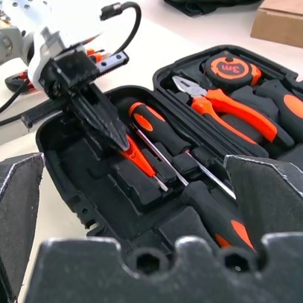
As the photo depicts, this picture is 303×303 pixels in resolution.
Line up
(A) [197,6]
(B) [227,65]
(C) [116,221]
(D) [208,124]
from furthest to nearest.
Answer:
(A) [197,6], (B) [227,65], (D) [208,124], (C) [116,221]

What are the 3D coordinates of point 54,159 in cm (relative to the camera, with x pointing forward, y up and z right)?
(26.9, -0.8, -9.0)

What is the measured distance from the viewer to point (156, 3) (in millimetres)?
570

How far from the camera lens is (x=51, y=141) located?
0.963ft

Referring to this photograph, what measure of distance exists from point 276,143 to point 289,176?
0.773 feet

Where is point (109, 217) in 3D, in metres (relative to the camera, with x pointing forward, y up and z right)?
(0.247, -0.056, -0.035)

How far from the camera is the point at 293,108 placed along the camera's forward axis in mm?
310

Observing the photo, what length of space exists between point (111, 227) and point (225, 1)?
1.494 ft

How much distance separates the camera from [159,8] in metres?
0.556

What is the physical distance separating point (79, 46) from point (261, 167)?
219mm

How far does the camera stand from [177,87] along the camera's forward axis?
346mm

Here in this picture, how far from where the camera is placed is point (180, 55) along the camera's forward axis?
1.452 ft

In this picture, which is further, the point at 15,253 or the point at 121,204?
the point at 121,204

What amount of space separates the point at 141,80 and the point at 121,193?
0.188 m

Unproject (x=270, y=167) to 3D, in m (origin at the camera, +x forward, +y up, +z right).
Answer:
(0.081, -0.004, 0.030)

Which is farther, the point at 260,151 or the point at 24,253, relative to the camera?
the point at 260,151

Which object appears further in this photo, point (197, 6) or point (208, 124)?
point (197, 6)

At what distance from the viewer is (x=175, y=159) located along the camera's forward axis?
0.271 meters

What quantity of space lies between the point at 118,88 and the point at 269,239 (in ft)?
0.970

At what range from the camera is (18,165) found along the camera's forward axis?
7.7 centimetres

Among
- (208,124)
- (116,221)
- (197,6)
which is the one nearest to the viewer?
(116,221)

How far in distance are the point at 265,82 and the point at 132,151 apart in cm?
18.9

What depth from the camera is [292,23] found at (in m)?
0.441
